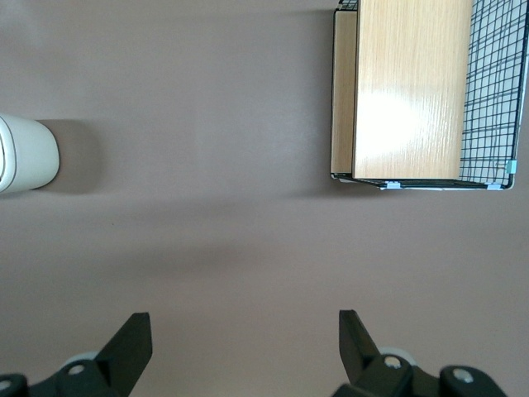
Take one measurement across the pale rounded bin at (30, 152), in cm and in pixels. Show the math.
Real size ≈ 11.5 cm
Edge pixels: (29, 120), (29, 188)
Apparent size = 188 - 120 = 68 px
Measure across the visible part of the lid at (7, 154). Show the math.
Real size ≈ 9.1 cm
Edge pixels: (7, 126), (7, 187)
Apparent size = 187 - 126 = 61 px
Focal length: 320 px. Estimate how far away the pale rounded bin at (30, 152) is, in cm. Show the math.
Depth = focal length · real size / apparent size = 320 · 11.5 / 68 = 54.1 cm
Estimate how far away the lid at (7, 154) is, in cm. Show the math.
Depth = focal length · real size / apparent size = 320 · 9.1 / 61 = 47.7 cm
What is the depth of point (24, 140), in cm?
49.1
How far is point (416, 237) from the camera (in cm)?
63.9
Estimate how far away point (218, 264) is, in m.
0.632
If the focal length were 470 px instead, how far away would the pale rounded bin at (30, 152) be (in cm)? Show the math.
Depth = focal length · real size / apparent size = 470 · 11.5 / 68 = 79.5 cm
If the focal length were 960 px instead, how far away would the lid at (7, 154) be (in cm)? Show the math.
Depth = focal length · real size / apparent size = 960 · 9.1 / 61 = 143.2 cm
